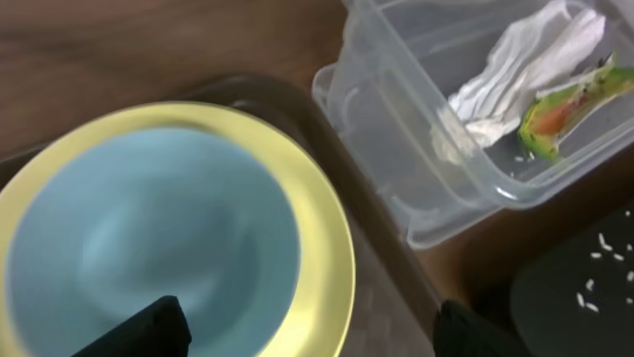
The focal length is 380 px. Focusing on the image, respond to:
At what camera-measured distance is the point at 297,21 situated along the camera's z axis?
0.962 feet

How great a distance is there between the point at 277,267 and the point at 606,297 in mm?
215

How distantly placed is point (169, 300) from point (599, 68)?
341 millimetres

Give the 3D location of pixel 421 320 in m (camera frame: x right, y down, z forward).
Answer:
(0.059, 0.081, 0.216)

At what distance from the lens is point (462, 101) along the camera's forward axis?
0.860 feet

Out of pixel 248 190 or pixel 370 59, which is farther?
pixel 248 190

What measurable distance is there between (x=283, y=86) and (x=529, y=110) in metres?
0.17

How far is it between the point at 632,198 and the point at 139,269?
0.34 meters

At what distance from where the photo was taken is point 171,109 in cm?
22.1

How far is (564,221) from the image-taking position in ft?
0.87

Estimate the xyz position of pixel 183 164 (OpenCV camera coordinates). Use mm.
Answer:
(-71, -7, 201)

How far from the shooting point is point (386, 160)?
9.97 inches

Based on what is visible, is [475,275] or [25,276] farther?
[475,275]

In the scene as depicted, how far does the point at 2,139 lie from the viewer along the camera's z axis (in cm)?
21.7

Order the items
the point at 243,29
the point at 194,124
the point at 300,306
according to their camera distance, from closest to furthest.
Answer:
the point at 300,306 < the point at 194,124 < the point at 243,29

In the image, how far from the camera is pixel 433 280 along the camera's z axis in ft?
0.75

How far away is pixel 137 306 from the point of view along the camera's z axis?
0.19 metres

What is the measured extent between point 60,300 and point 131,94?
0.13 meters

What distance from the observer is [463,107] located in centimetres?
25.9

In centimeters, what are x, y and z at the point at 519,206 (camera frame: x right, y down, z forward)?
(7.7, 1.1, 14.4)

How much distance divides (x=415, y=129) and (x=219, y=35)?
0.574 feet

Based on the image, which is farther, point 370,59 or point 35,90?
point 35,90

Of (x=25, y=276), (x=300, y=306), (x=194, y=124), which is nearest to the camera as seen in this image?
(x=25, y=276)
